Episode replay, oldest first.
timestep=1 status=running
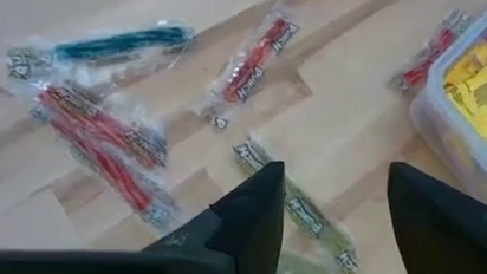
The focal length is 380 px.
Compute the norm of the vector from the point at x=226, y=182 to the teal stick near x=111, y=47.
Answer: 12.4 centimetres
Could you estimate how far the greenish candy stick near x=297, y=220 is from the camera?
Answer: 26.7 centimetres
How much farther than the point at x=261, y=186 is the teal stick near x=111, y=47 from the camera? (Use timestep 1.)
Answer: 18.9 centimetres
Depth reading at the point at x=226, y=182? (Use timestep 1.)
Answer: 26.7 centimetres
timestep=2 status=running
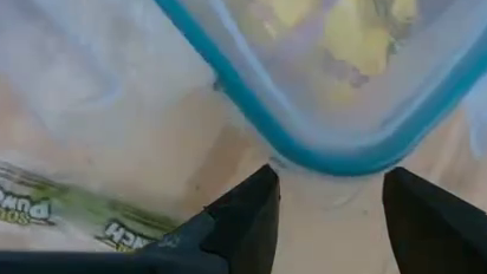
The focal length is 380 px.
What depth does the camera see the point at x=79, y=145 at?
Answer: 17.3 centimetres
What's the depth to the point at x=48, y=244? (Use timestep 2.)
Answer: 17.0 centimetres
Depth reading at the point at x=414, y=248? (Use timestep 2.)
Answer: 8.2 centimetres
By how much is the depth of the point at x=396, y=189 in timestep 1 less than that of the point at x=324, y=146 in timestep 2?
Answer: 8.4 centimetres
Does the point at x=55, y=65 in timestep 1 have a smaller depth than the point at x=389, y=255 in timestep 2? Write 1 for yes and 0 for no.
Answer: 0
